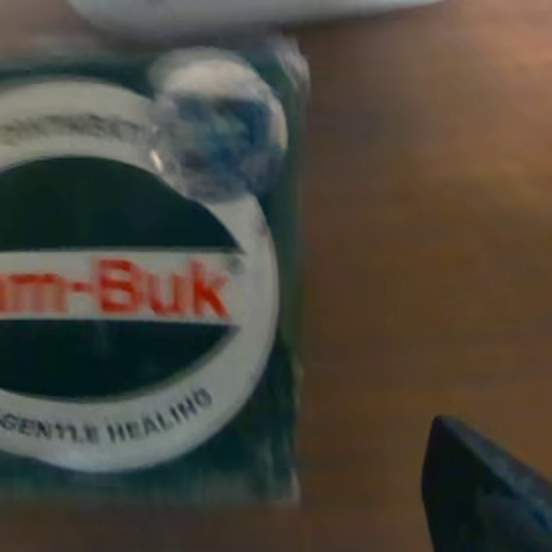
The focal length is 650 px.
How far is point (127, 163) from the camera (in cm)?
8.8
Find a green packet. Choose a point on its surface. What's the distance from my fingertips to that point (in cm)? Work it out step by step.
Where the fingertips would meet: pixel (178, 487), depth: about 9.5 cm
Green packet: pixel (73, 183), depth: about 8.9 cm
Forward = object depth - fingertip depth = 8.9 - 9.5 = -0.6 cm
Right of the fingertips: about -1.4 cm
Down from the fingertips: about -4.4 cm
Distance = sqrt(forward^2 + right^2 + down^2) = sqrt((-0.6)^2 + (-1.4)^2 + (-4.4)^2) = 4.7 cm
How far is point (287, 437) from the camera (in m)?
0.091
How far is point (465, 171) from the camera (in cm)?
12.4
